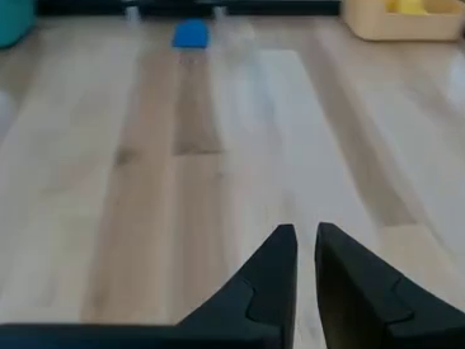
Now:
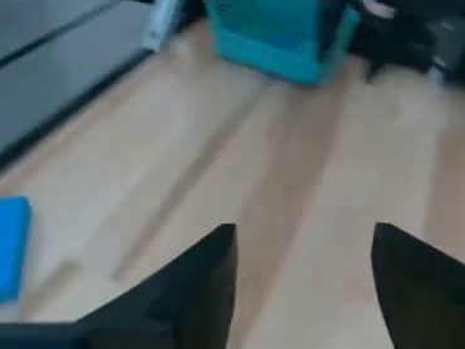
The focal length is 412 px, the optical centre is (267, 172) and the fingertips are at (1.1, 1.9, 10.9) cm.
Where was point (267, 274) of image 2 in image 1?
out of view
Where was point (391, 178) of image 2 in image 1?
[91, 100]
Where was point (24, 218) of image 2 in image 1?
out of view
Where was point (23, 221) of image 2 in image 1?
out of view
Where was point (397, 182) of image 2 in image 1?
[97, 101]
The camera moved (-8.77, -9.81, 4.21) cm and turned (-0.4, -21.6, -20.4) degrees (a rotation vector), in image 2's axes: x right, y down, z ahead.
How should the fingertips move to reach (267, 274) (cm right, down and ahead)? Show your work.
Match in image 1: out of view, so can't triangulate
Estimated depth ≈ 27.4 cm
Right of the camera = (x - centre x) * depth / focal length = (267 - 267) * 27.4 / 412 = 0.0 cm
Down from the camera = (y - centre y) * depth / focal length = (274 - 172) * 27.4 / 412 = 6.8 cm
Offset = (right, down, depth) - fingertips = (0.0, 6.8, 27.4) - (1.1, 1.9, 10.9) = (-1.1, 4.9, 16.5) cm
If I closed now, would that point be between the fingertips? no
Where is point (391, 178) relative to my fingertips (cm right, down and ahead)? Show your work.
Match in image 1: (91, 100)
Lens distortion: small
Corrected for the turn = (91, 100) rotated by (0.4, 21.6, 20.4) degrees = (286, 76)
Parallax in x = 286 - 391 = -105 px
Pixels from centre = 286 - 267 = 19 px
Depth = (focal length * move right - pixels from centre * move ahead) / parallax = (412 * (-8.77) - 19 * 4.21) / (-105) = (-3613.24 - 79.99) / (-105) = -3693.23 / (-105) = 35.2 cm
Right of the camera = (x - centre x) * depth / focal length = (391 - 267) * 35.2 / 412 = 10.6 cm
Down from the camera = (y - centre y) * depth / focal length = (178 - 172) * 35.2 / 412 = 0.5 cm
Offset = (right, down, depth) - fingertips = (10.6, 0.5, 35.2) - (1.1, 1.9, 10.9) = (9.5, -1.4, 24.3) cm
If I closed now, would that point be between the fingertips? no
